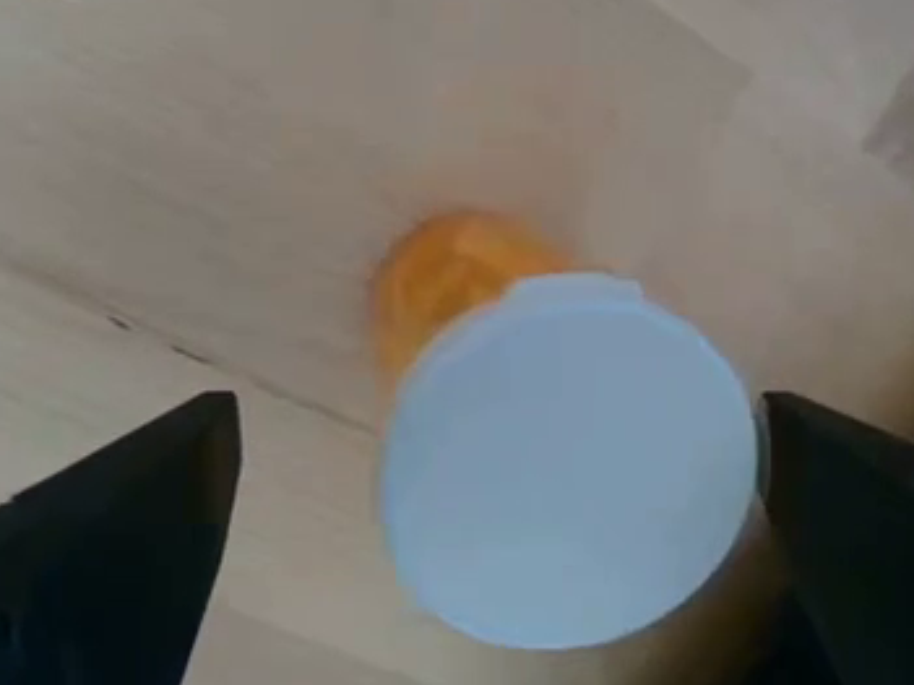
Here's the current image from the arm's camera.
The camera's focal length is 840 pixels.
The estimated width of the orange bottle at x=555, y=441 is 4 centimetres.
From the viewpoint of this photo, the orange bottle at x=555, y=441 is 10 centimetres away.
